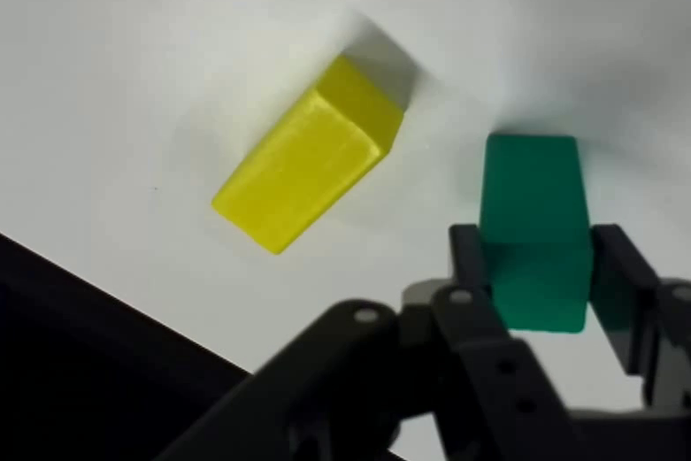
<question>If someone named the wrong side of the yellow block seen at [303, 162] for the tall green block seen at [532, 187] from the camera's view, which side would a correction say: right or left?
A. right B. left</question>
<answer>A. right</answer>
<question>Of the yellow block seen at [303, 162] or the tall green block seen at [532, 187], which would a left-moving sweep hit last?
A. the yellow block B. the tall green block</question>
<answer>A. the yellow block</answer>
